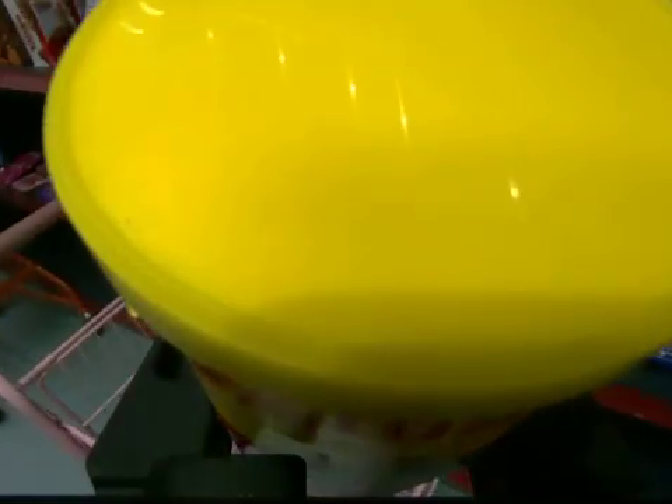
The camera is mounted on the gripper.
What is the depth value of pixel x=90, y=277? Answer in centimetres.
151.9cm
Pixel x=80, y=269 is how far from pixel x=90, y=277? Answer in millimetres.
74mm
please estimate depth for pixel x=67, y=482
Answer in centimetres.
113.1cm
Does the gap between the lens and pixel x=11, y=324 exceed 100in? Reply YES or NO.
NO
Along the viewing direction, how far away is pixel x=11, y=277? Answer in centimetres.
146.4cm
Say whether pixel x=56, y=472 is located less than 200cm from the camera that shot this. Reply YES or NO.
YES
